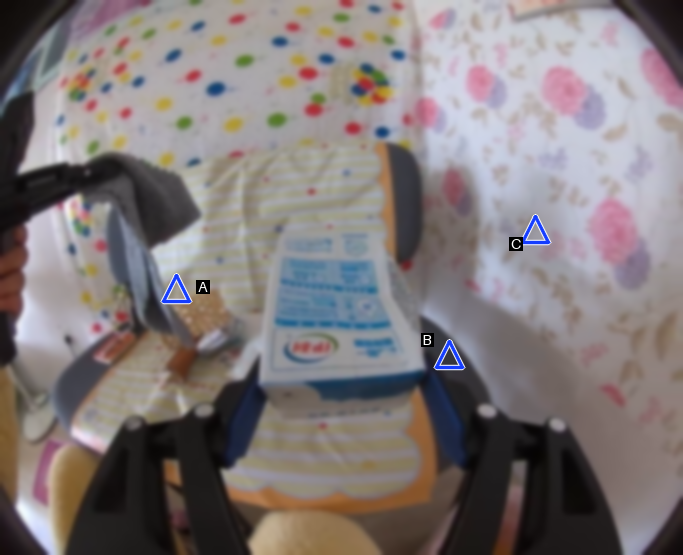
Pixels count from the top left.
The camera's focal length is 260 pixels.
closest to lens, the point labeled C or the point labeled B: point labeled B
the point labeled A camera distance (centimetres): 51.4
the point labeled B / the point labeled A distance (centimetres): 57.2
